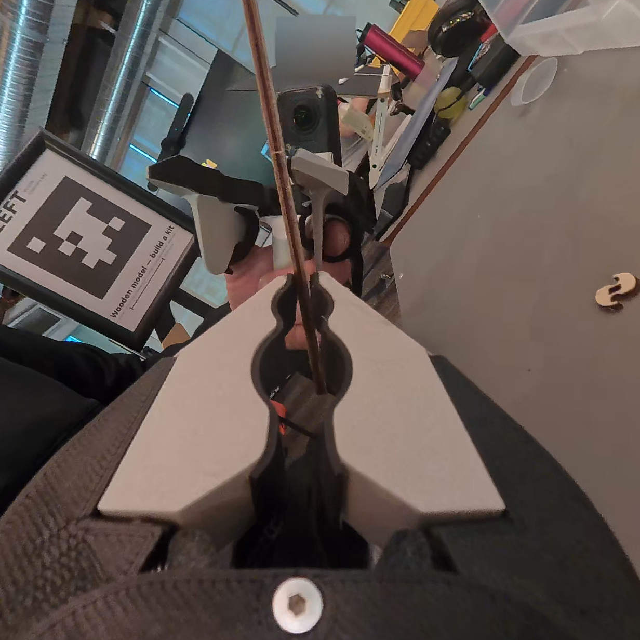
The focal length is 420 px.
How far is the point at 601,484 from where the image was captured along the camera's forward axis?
0.536ft

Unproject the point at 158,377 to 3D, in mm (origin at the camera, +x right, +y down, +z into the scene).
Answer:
(-34, 12, 87)

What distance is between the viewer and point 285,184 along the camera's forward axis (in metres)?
0.13

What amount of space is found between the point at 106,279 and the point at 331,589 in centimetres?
70.3

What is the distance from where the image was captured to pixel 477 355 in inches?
10.87

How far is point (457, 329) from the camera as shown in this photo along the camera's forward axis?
31.4 cm

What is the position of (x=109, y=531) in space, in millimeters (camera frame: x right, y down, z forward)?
(-31, 31, 60)

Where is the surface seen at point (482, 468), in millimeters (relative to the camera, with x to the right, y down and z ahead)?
(27, 25, 72)

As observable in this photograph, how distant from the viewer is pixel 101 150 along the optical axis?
4.47 meters

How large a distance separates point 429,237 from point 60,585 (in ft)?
1.51

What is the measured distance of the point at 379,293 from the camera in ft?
1.99

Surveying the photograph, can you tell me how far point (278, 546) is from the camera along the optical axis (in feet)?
0.88

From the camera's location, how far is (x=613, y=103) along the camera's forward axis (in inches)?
11.71

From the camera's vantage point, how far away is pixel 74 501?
0.06 meters
